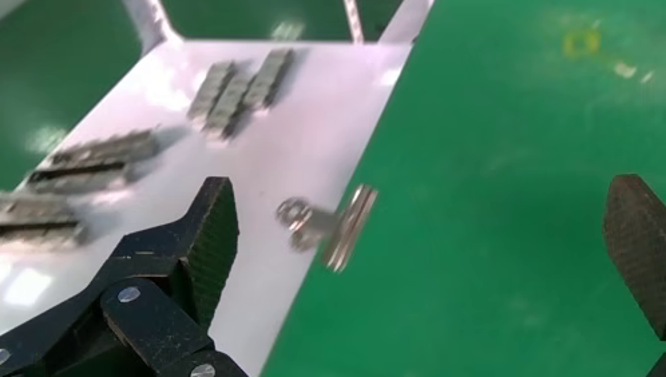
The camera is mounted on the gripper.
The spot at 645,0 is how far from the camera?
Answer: about 0.539 m
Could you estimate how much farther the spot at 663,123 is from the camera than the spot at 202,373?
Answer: about 0.336 m
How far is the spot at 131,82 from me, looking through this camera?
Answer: about 0.869 m
